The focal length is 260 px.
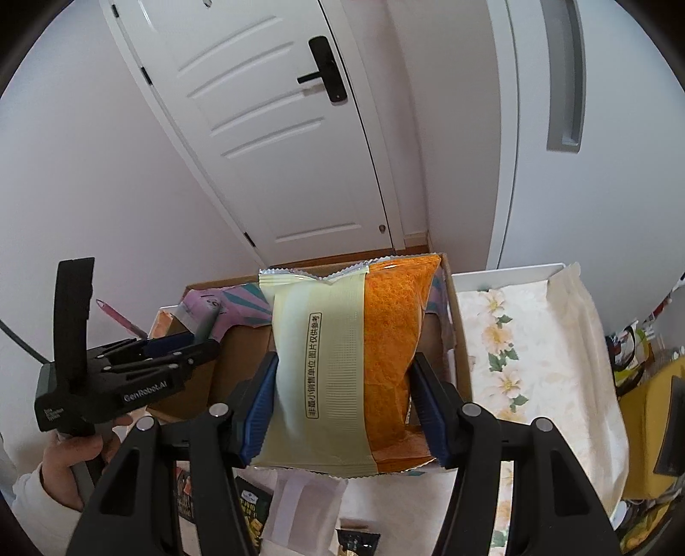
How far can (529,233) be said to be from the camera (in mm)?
251

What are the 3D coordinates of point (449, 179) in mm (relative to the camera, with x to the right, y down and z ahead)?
(215, -227, 464)

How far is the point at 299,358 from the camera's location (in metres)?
0.104

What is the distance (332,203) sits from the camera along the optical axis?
117.5 centimetres

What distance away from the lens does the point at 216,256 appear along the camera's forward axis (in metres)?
1.203

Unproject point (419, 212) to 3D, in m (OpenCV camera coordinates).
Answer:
(0.369, -0.382, 1.189)

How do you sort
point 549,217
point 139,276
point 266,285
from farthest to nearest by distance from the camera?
point 139,276
point 549,217
point 266,285

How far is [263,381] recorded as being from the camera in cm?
9.2

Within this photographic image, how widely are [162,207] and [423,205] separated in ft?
3.828

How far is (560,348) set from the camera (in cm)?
22.0

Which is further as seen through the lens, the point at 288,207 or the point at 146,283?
the point at 288,207

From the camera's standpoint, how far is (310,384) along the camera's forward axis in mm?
97

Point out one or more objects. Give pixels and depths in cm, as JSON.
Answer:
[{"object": "matt cream-and-orange foil pouch", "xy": [343, 364], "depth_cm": 9.8}]

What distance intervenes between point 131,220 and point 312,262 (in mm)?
1007

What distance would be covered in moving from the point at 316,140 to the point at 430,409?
1.060 m

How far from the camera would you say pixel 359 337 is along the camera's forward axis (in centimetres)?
10.2

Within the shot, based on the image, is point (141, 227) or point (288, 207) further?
point (288, 207)

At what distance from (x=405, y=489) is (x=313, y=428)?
186 mm
